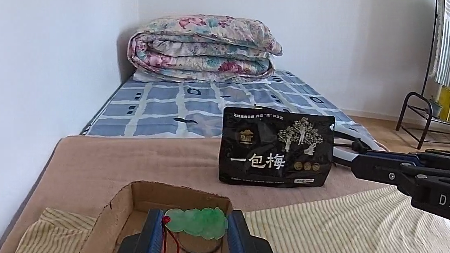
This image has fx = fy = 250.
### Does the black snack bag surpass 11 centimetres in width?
yes

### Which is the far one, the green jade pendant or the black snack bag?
the black snack bag

